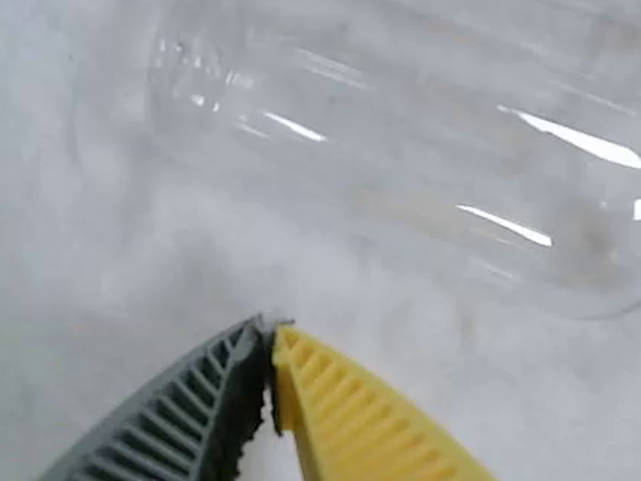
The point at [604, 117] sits 0.14 meters from the camera.
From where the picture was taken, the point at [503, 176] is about 0.14 meters away.
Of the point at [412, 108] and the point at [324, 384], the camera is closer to the point at [324, 384].
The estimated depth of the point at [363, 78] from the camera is 0.15 meters.
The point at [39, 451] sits 0.14 meters from the camera.
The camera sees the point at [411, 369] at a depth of 0.14 meters.
